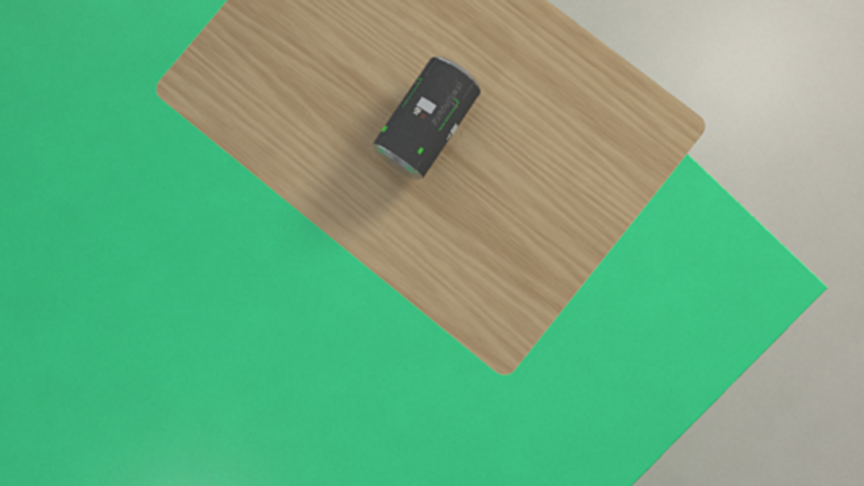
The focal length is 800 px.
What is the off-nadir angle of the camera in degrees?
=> 6°
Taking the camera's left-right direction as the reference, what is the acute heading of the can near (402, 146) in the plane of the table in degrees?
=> 56°
